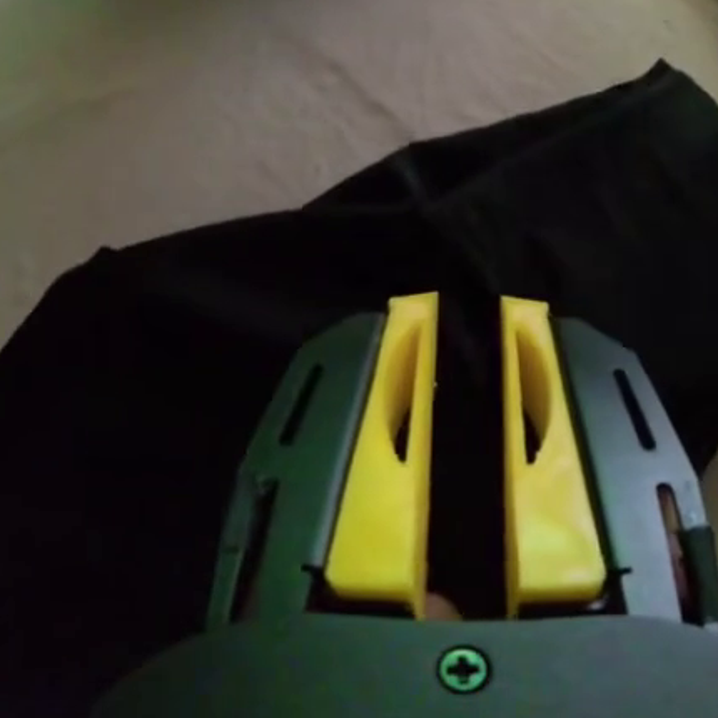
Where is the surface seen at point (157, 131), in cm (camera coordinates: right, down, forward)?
(-15.1, -15.5, 30.3)

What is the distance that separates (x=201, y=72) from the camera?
31.3 cm

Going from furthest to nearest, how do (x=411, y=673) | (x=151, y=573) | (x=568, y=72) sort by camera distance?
(x=568, y=72), (x=151, y=573), (x=411, y=673)

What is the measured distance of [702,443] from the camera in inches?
8.92

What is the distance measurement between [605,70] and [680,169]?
11.3 centimetres

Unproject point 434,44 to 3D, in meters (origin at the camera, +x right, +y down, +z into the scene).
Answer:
(0.048, -0.241, 0.308)

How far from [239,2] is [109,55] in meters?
0.120

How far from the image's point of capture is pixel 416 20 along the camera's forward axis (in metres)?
0.315

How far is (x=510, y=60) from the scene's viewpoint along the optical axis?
11.90 inches

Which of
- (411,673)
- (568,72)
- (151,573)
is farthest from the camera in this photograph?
(568,72)

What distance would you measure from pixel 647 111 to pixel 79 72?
1.531 ft

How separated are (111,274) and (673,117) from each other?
394mm

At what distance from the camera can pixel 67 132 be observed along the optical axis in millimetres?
310

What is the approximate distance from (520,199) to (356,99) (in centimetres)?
13.8

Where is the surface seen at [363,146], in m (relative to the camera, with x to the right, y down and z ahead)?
(-0.002, -0.138, 0.289)

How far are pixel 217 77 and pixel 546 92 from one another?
9.81 inches

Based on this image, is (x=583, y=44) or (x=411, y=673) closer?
(x=411, y=673)

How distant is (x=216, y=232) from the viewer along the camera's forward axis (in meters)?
0.236

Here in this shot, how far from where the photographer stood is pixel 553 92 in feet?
0.963

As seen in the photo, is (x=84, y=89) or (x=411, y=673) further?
(x=84, y=89)

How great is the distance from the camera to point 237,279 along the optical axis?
0.236 metres

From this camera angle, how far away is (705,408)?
0.752 ft
